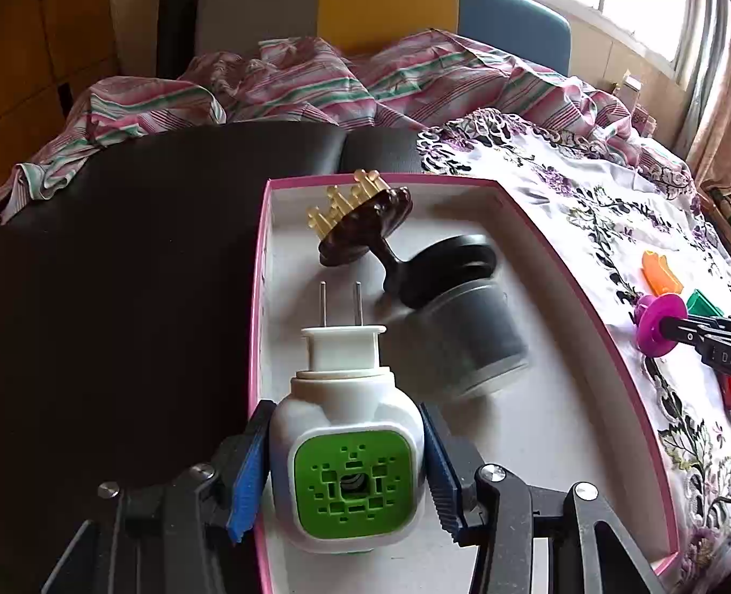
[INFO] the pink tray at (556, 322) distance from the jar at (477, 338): 0.095 m.
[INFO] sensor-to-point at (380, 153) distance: 0.339 m.
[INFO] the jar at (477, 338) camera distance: 0.135 m.
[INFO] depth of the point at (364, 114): 0.513 m.
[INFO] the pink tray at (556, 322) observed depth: 0.190 m.
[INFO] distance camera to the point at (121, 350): 0.159 m.
